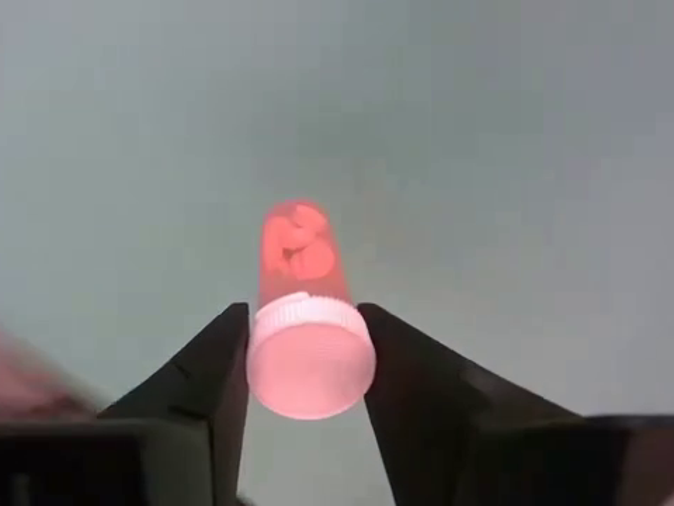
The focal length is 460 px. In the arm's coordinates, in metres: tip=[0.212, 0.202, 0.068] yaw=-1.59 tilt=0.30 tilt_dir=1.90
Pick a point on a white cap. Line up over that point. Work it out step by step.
White cap: pixel (306, 331)
Going straight down, the gripper lands at: (315, 330)
Error right in the picture ≈ 0.002 m
Error up in the picture ≈ 0.016 m
Picture right, in the arm's axes = (cos(yaw), sin(yaw)) = (cos(-1.59), sin(-1.59)) = (-0.019, -1.000)
Picture up, in the arm's axes = (-sin(yaw), cos(yaw)) = (1.000, -0.019)
Move = error right * picture right + error up * picture up = 0.002 * (-0.019, -1.000) + 0.016 * (1.000, -0.019) = (0.016, -0.002) m
Goal = tip + move = (0.212, 0.202) + (0.016, -0.002) = (0.228, 0.200) m
Length of the move = sqrt(0.016^2 + (-0.002)^2) = 0.016 m
Lined up already (within 0.02 m)? 0.016 < 0.02, so yes
